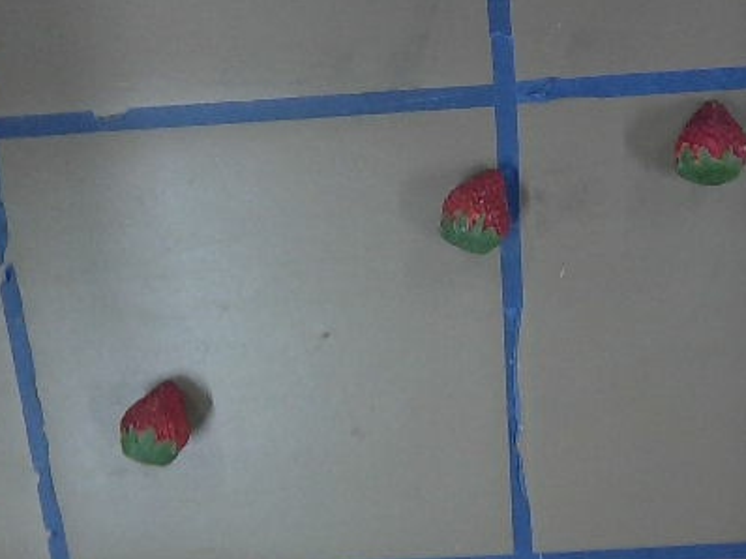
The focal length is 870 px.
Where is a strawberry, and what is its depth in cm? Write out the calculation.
Pixel: (711, 147)
Edge pixels: (683, 177), (737, 122)
Apparent size = √((737 − 683)² + (177 − 122)²) = 77 px
True size ≈ 3.2 cm
Distance from the camera = focal length × true size ÷ apparent size = 870 × 3.2 ÷ 77 = 36.2 cm
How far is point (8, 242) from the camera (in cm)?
41.6
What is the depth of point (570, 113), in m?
0.40
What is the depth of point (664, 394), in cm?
43.4
